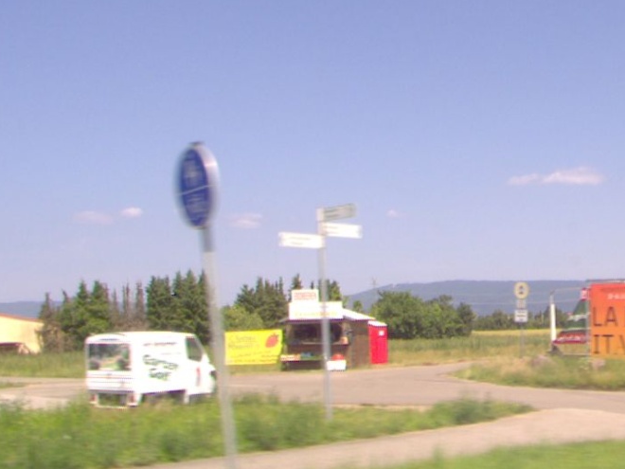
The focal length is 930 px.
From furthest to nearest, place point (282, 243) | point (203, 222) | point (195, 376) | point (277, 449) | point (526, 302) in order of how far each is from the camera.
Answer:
point (526, 302) > point (195, 376) > point (282, 243) > point (277, 449) > point (203, 222)

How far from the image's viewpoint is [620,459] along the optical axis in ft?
32.9

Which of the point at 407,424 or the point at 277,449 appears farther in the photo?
the point at 407,424

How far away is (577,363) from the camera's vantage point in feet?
91.0

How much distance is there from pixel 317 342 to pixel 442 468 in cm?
3262

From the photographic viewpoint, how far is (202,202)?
24.7 feet

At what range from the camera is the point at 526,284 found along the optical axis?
34159 millimetres

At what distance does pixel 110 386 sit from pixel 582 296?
66.6 ft

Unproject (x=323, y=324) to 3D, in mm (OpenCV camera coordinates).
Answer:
(603, 4053, 44043)

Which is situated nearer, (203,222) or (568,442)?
(203,222)

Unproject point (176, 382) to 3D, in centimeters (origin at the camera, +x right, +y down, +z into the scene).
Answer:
(-247, 269, 1811)

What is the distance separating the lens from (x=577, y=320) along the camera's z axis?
108 feet

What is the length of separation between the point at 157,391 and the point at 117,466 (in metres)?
6.83

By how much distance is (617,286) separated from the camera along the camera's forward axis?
29099 mm

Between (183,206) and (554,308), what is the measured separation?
2841 cm

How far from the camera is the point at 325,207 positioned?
1490 centimetres

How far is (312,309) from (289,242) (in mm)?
27780

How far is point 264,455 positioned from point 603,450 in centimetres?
417

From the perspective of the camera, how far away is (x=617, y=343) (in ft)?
95.1

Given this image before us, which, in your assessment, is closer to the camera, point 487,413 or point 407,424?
point 407,424

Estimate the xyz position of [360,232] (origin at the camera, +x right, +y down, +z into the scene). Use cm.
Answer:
(82, -3, 1558)

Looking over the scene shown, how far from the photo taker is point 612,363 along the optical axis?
26889 millimetres

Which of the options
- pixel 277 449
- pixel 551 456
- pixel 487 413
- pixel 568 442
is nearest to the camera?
pixel 551 456
